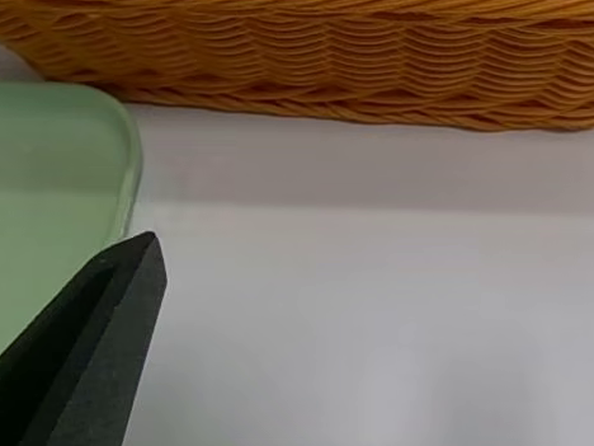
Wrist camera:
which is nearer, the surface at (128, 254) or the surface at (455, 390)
The surface at (128, 254) is closer.

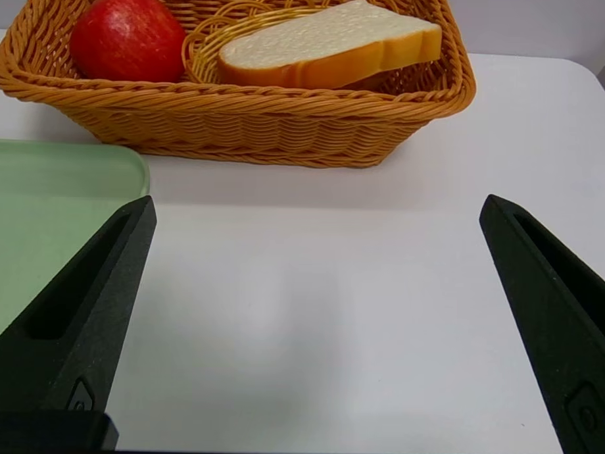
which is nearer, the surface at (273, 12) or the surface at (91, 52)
The surface at (91, 52) is closer.

